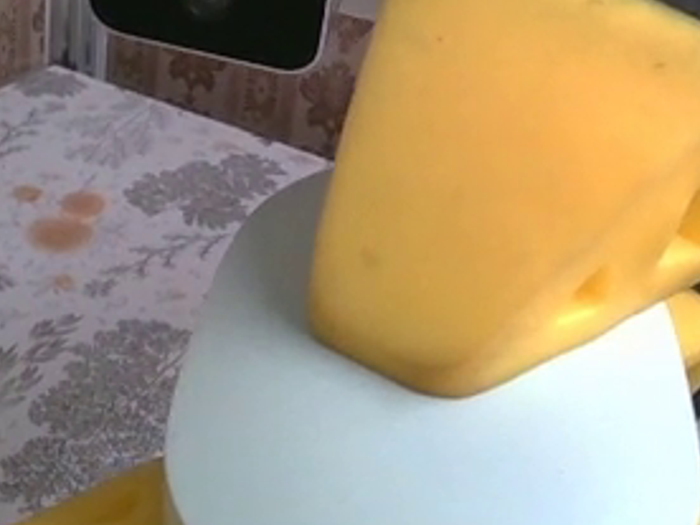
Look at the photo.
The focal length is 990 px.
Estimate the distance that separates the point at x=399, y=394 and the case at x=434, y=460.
That's roughly 0.7 cm.
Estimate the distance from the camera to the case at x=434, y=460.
The camera is 6.7 cm from the case at x=434, y=460.
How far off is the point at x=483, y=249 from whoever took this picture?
Around 7.0 cm.
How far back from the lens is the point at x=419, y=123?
Its depth is about 7.1 cm.
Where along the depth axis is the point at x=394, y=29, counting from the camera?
Estimated at 7.1 cm.
